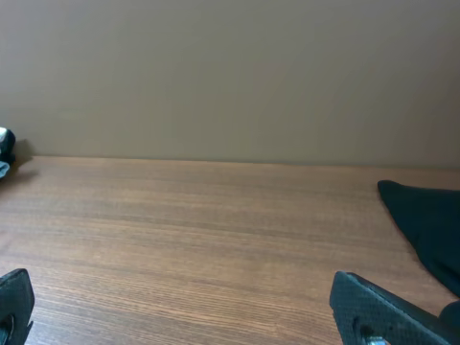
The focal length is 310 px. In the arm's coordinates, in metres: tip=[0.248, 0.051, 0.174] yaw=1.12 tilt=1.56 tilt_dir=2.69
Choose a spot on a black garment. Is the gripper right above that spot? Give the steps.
Black garment: pixel (450, 235)
Spot straight below the gripper: below the picture
Error right in the picture ~ 0.307 m
Error up in the picture ~ 0.238 m
Picture right, in the arm's axes = (cos(yaw), sin(yaw)) = (cos(1.12), sin(1.12)) = (0.436, 0.900)
Picture up, in the arm's axes = (-sin(yaw), cos(yaw)) = (-0.900, 0.436)
Move = error right * picture right + error up * picture up = 0.307 * (0.436, 0.900) + 0.238 * (-0.900, 0.436) = (-0.080, 0.380) m
New position = tip + move = (0.248, 0.051) + (-0.080, 0.380) = (0.168, 0.431) m
Distance to move = sqrt((-0.080)**2 + 0.380**2) = 0.388 m
Lined up (within 0.02 m)? 0.388 >= 0.02, so no
